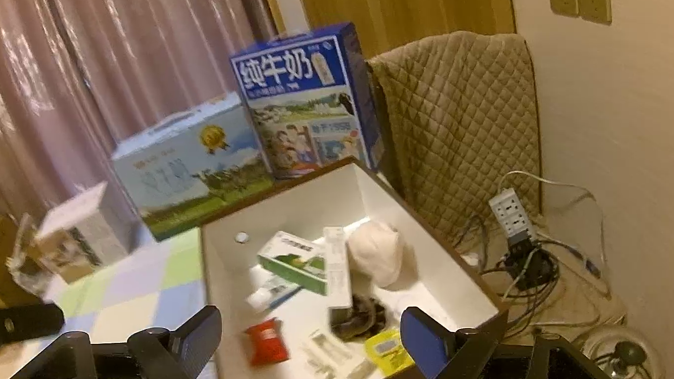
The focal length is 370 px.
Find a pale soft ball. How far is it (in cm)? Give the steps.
Position in the image: (377, 253)
Opposite edges: (361, 223), (396, 282)
Size in pixels = sqrt((396 - 361)^2 + (282 - 223)^2) = 69 px
Physical size ≈ 8.5 cm
Distance = focal length * physical size / size in pixels = 370 * 8.5 / 69 = 45.6 cm
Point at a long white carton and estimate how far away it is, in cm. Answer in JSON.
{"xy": [337, 268], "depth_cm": 44.0}
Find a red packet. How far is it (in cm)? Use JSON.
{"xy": [268, 342], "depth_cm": 44.0}
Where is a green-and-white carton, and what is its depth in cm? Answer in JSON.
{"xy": [295, 260], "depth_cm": 50.6}
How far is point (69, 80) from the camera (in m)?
1.261
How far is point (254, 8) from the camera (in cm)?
127.9
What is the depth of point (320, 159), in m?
0.714
